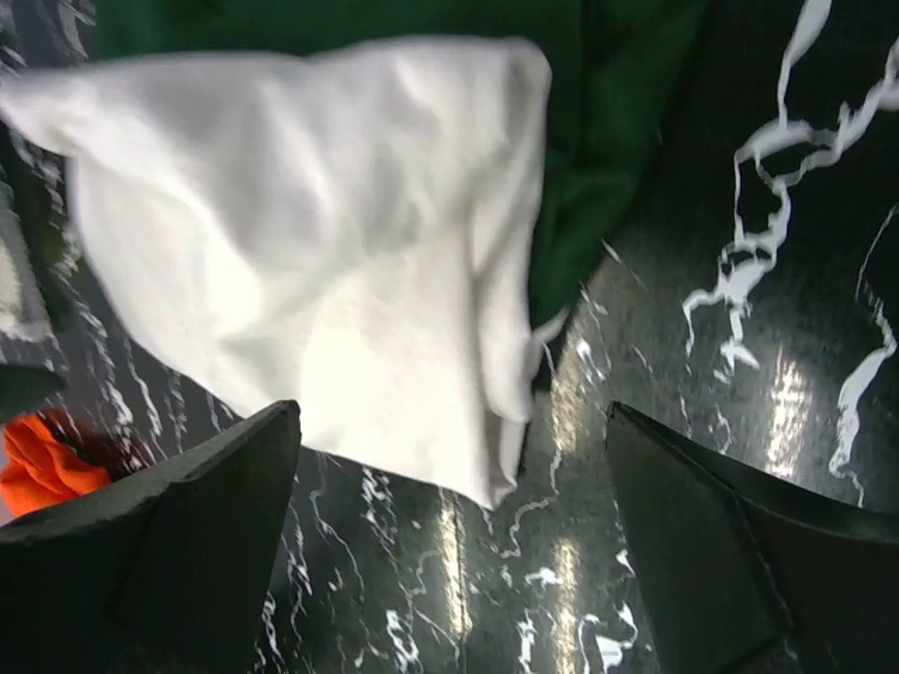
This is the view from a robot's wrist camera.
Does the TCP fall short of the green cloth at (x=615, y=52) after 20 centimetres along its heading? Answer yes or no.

No.

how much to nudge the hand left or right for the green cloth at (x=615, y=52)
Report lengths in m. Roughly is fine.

0.05 metres to the right.

